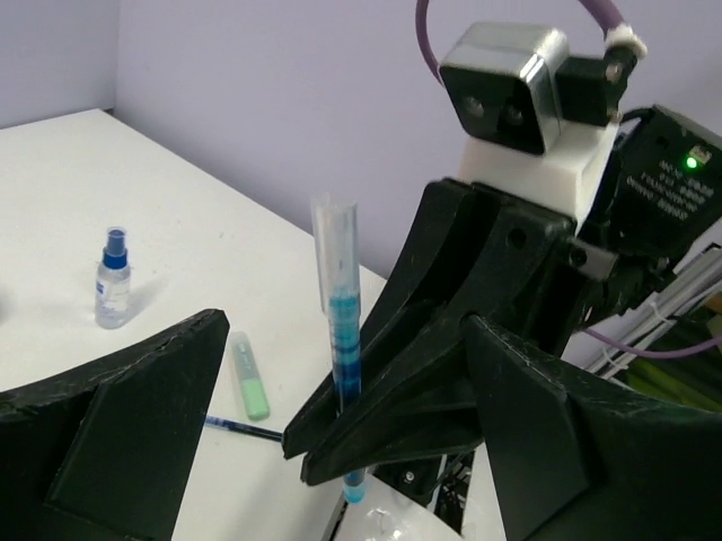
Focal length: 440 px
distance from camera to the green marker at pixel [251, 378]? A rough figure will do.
505 mm

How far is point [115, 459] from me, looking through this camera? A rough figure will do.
86 mm

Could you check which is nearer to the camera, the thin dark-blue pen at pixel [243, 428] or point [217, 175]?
The thin dark-blue pen at pixel [243, 428]

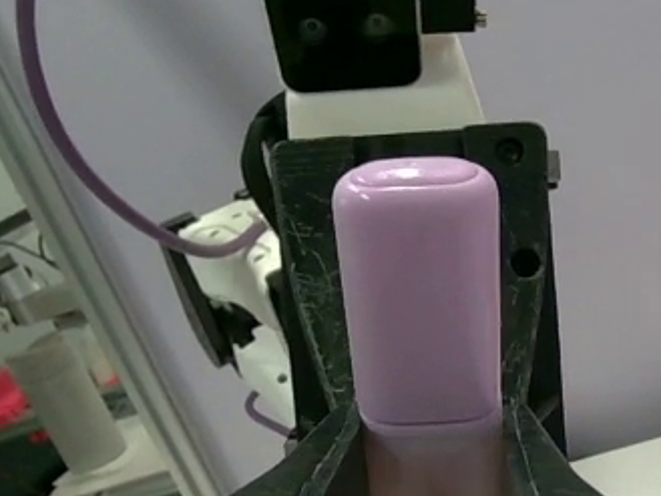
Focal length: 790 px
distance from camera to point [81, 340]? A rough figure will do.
1170 mm

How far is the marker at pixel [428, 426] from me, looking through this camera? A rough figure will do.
127 mm

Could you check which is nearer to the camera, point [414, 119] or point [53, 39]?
Point [414, 119]

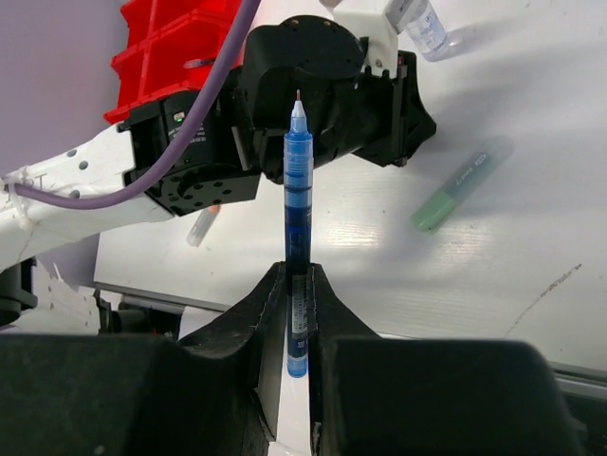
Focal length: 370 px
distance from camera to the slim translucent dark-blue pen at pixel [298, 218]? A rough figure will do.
130 mm

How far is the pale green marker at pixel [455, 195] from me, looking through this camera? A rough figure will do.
374 mm

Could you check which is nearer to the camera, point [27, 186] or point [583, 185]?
Point [27, 186]

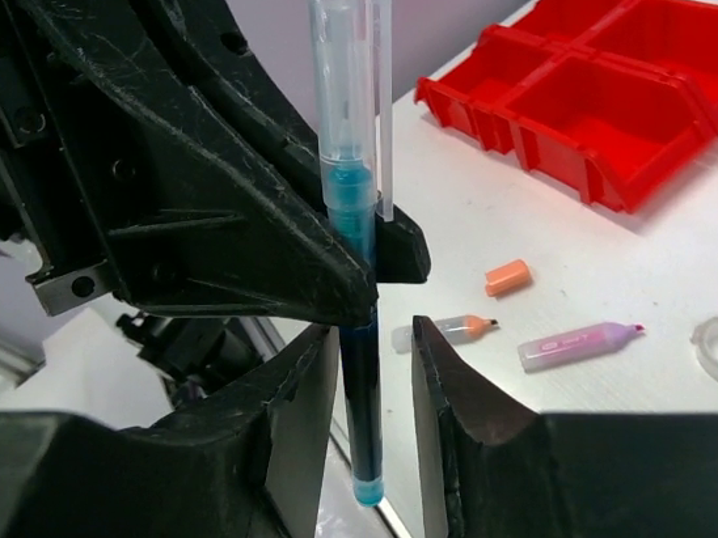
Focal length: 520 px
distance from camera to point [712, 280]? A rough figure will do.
413 mm

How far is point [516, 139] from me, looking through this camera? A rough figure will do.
554 mm

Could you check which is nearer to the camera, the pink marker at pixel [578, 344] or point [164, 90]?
Point [164, 90]

